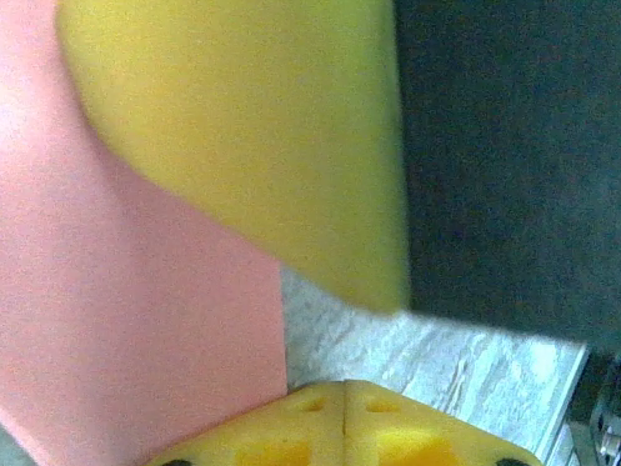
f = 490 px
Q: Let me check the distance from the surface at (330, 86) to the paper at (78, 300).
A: 48 millimetres
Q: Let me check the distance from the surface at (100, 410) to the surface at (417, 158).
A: 57 millimetres
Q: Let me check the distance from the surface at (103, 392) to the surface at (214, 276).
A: 21 millimetres
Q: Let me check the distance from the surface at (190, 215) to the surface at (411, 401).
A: 46 millimetres
